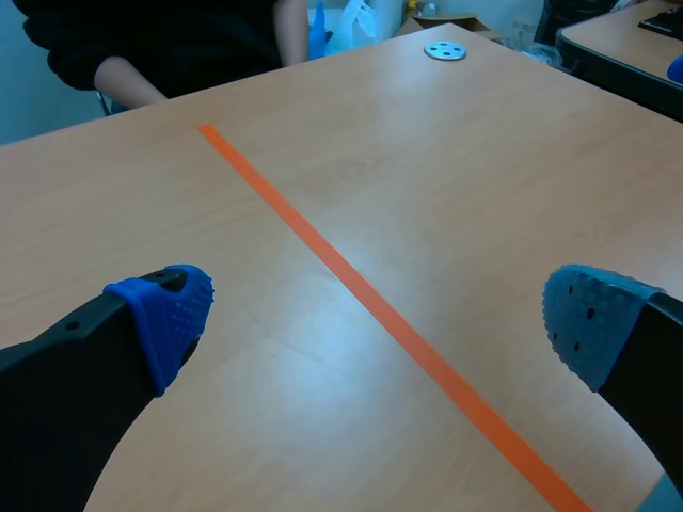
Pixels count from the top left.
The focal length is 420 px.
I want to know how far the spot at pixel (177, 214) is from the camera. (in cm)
43.2

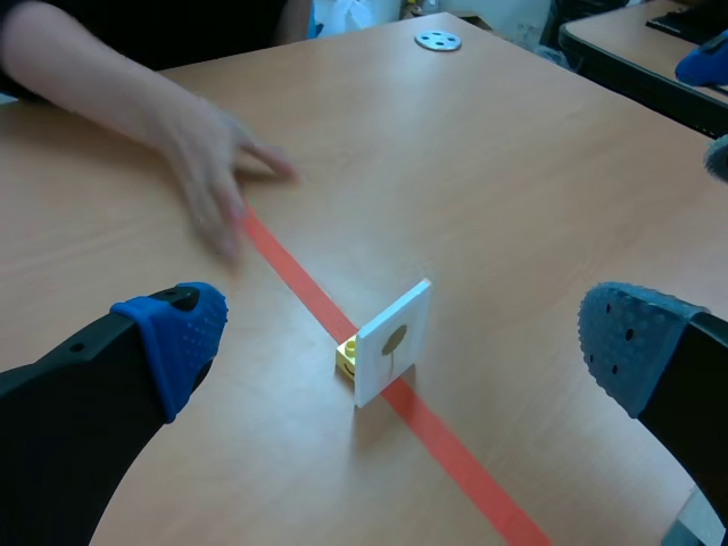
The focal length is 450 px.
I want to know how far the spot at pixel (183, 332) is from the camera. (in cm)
9.4

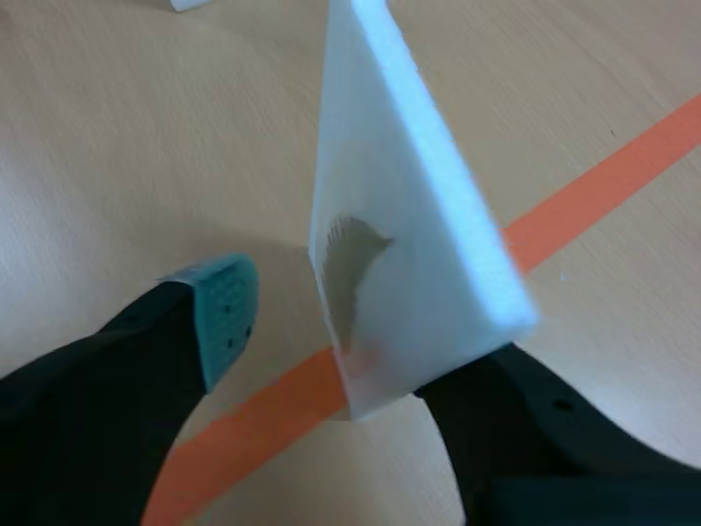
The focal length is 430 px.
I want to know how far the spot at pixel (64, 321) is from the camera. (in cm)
15.0

